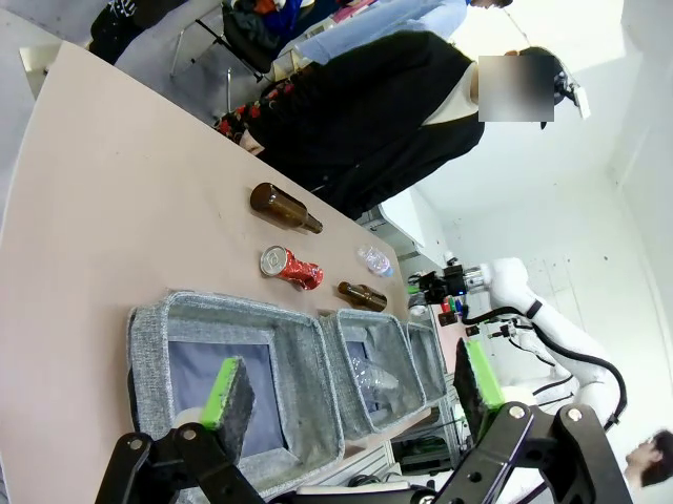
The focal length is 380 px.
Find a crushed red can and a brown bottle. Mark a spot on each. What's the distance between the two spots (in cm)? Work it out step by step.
Crushed red can: pixel (279, 263), depth ≈ 60.9 cm
Brown bottle: pixel (271, 202), depth ≈ 64.3 cm
Gap in the image plane ≈ 10.6 cm
Depth gap = 64.3 - 60.9 = 3.4 cm
Total distance = √(gap in the image plane² + depth gap²) = √(10.6² + 3.4²) = 11.1 cm
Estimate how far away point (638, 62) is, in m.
2.096
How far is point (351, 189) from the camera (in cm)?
105.0
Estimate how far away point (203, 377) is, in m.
0.434
